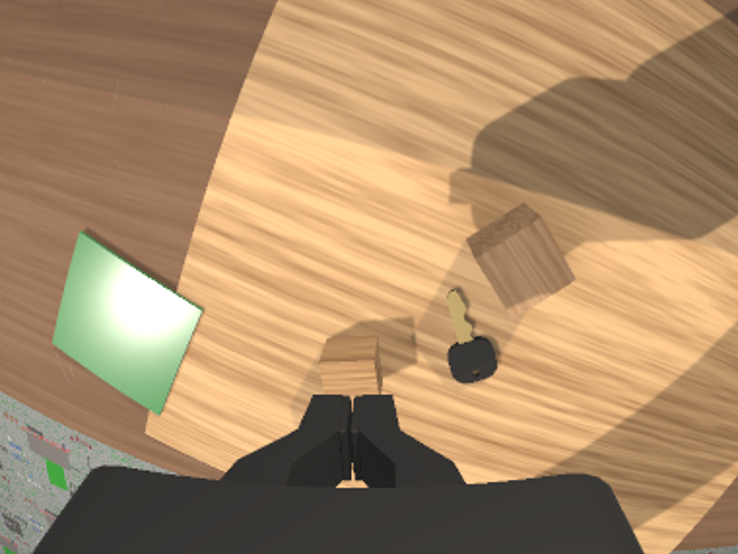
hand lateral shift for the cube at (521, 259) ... 2.5 inches to the right.
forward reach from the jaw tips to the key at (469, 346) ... 3.2 inches.
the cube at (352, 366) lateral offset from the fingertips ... 0.2 inches to the left.
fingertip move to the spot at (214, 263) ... 2.9 inches to the left / 0.9 inches up / 3.5 inches forward.
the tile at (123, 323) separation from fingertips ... 6.3 inches.
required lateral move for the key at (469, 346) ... Right.
